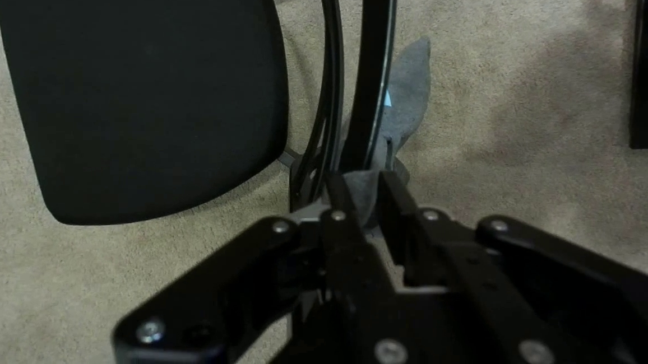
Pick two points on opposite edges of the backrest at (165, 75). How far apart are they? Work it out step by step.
Actual span ≈ 42.7 cm
Edges: (16, 98), (284, 57)
Apparent span = sqrt((284 - 16)^2 + (98 - 57)^2) = 271 px
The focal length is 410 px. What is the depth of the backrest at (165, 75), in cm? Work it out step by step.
Distance from the camera = focal length * actual span / apparent span = 410 * 42.7 / 271 = 64.6 cm
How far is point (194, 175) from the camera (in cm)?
62.1
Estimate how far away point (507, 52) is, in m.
0.946
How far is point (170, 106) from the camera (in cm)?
60.6
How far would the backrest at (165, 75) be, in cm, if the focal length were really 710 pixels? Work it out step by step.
Distance from the camera = focal length * actual span / apparent span = 710 * 42.7 / 271 = 111.9 cm
